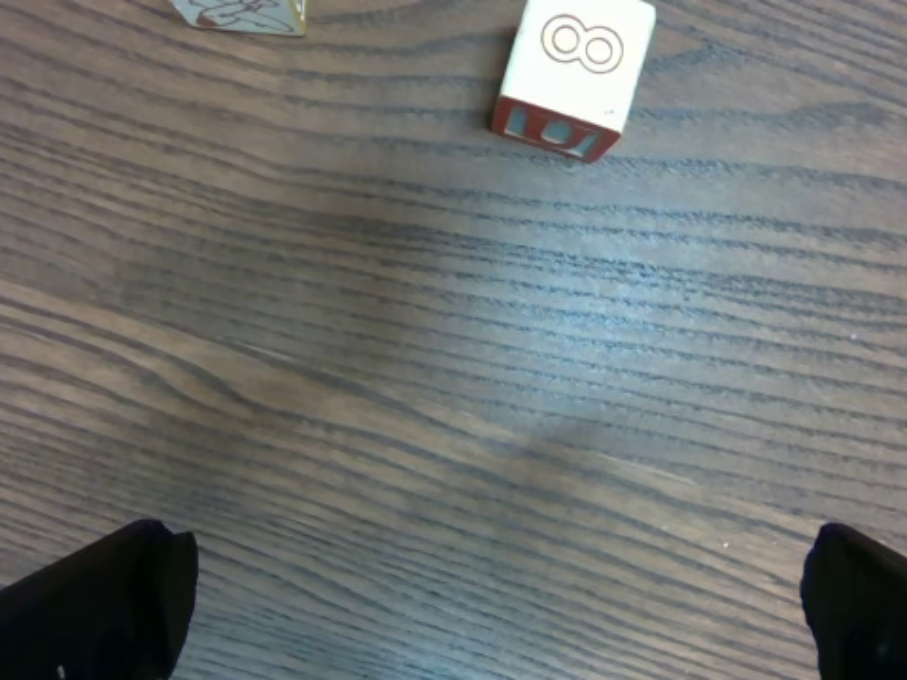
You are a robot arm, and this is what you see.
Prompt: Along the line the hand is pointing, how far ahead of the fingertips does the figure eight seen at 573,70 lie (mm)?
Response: approximately 81 millimeters

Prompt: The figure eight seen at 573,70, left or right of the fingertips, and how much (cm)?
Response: 2.3 centimeters to the right

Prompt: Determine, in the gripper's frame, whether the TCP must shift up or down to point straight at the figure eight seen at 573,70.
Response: up

